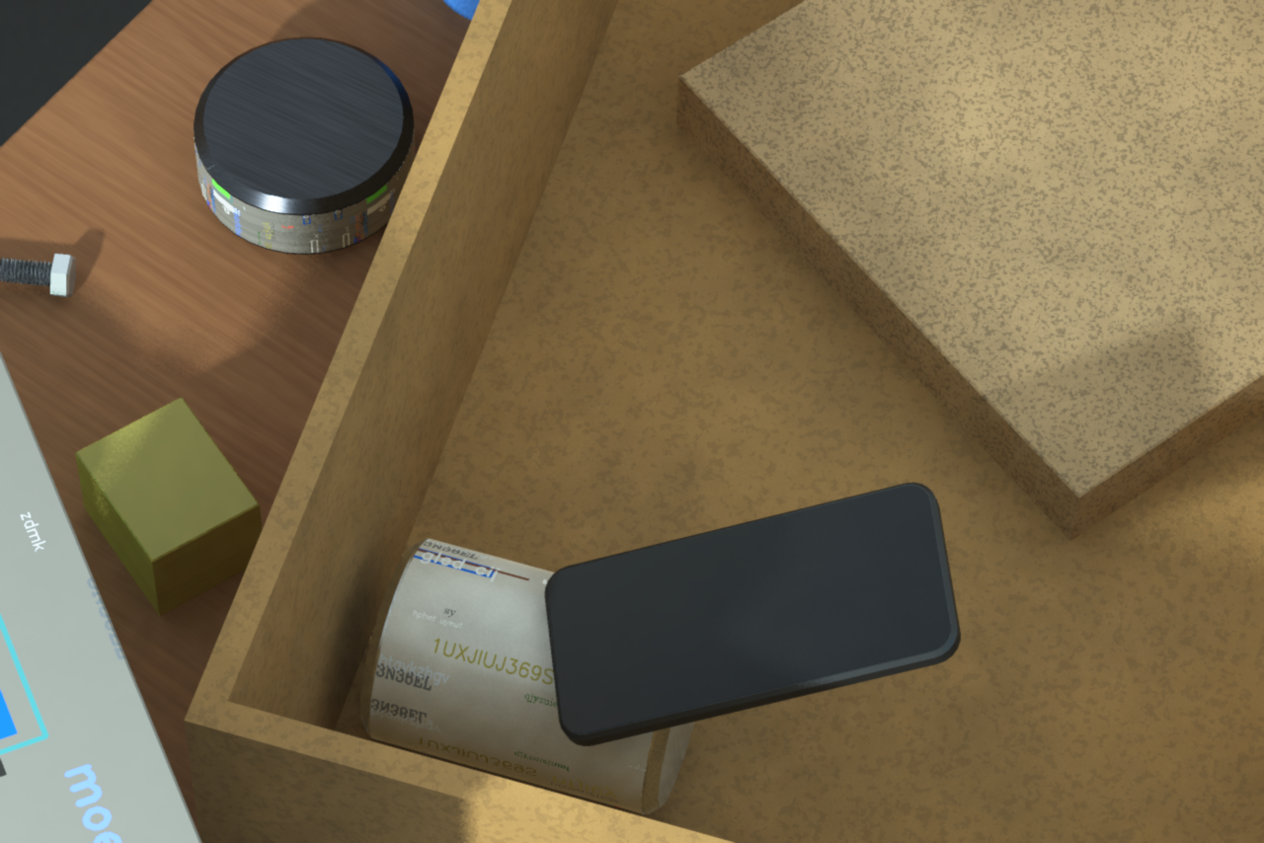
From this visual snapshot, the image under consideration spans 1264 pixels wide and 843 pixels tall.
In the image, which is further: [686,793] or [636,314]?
[636,314]

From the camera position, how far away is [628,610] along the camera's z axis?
5.170 feet

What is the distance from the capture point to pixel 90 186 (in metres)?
1.782

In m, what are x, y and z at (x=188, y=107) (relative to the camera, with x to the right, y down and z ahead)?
(-0.175, -0.124, 1.803)

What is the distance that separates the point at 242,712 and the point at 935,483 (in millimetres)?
351

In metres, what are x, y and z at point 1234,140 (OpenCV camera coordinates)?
(0.232, -0.108, 1.759)

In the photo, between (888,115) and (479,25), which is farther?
(888,115)

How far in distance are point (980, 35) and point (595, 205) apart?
0.165 meters

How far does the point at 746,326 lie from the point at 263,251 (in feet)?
0.622

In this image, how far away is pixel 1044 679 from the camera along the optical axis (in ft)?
5.464

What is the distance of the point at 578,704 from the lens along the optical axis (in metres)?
1.564

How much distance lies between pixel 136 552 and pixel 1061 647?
1.114 ft

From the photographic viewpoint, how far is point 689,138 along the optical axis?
5.890ft

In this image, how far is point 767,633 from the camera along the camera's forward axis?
1556 mm

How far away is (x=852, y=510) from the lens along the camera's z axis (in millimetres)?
1568

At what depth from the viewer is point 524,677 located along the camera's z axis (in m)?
1.584
